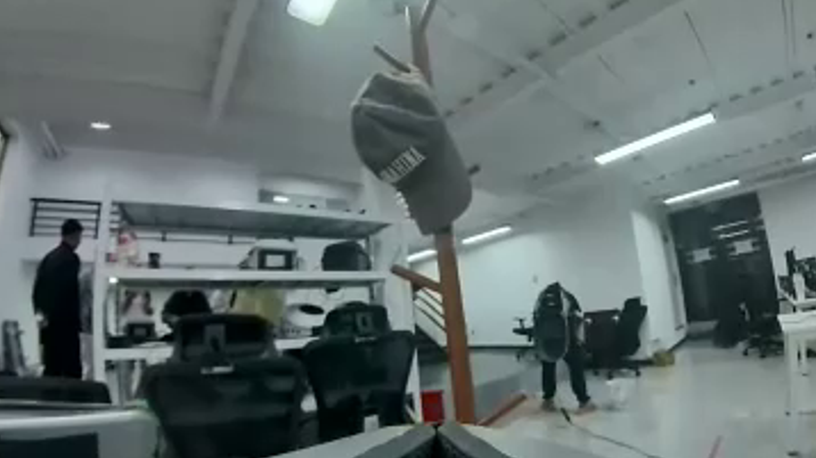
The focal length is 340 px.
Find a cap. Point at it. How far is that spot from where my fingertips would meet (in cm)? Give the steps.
Where the fingertips would meet: at (410, 423), depth ≈ 10.7 cm
Cap: at (402, 137), depth ≈ 47.2 cm
Ahead = object depth − fingertip depth = 47.2 − 10.7 = 36.5 cm
Right of the fingertips ≈ -3.5 cm
Down from the fingertips ≈ -23.0 cm
Total distance = √(ahead² + right² + down²) = √(36.5² + (-3.5)² + (-23.0)²) = 43.3 cm
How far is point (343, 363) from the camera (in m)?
1.400
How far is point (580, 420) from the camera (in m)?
2.845
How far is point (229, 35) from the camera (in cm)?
153.2
